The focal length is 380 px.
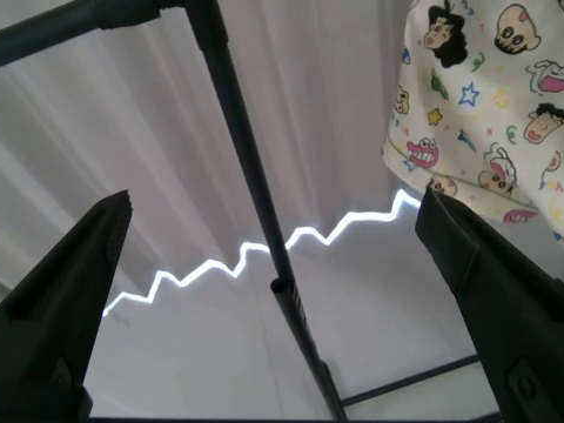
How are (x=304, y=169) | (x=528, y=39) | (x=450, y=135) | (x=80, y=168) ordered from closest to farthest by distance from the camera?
(x=528, y=39) < (x=450, y=135) < (x=80, y=168) < (x=304, y=169)

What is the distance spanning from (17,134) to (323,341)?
100.0cm

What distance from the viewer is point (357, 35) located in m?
0.915

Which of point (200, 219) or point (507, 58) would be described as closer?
point (507, 58)

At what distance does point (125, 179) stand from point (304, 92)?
0.525 metres

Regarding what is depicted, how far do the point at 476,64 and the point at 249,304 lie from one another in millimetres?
1002

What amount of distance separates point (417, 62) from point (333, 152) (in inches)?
24.93

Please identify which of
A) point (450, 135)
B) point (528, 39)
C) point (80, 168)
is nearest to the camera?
point (528, 39)

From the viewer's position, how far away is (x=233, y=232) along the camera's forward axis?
1.276 metres

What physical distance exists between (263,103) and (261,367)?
770 mm

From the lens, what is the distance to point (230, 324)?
1.248m

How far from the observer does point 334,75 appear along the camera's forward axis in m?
0.973

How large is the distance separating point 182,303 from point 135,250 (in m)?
0.265

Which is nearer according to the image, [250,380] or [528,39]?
[528,39]

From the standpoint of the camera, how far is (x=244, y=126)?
0.343 m

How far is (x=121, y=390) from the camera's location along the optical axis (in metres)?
1.172

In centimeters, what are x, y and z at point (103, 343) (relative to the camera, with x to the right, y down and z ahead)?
(-62.4, 46.4, 127.3)

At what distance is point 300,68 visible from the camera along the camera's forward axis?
0.930 m

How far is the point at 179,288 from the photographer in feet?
4.429

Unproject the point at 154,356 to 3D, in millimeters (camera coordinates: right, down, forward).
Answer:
(-424, 481, 1223)

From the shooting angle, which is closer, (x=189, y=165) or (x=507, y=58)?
(x=507, y=58)

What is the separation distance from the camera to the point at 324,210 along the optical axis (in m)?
1.336

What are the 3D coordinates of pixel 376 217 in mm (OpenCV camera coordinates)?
(329, 23, 1394)
